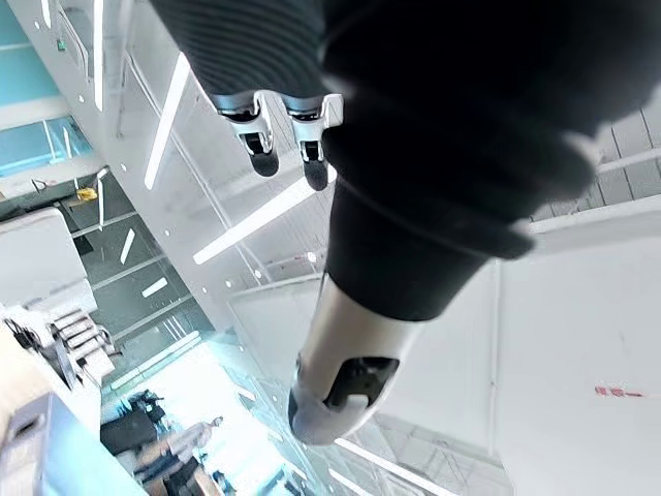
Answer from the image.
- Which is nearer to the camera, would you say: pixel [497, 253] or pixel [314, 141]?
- Pixel [497, 253] is nearer.
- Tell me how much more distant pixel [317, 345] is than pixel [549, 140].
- I'd say 4.2 centimeters.
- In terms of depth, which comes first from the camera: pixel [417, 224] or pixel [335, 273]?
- Pixel [417, 224] is in front.
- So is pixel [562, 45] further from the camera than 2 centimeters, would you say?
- Yes.
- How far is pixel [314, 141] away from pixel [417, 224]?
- Roughly 11.5 centimeters in a straight line.
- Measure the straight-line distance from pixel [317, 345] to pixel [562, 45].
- About 8.3 centimeters.
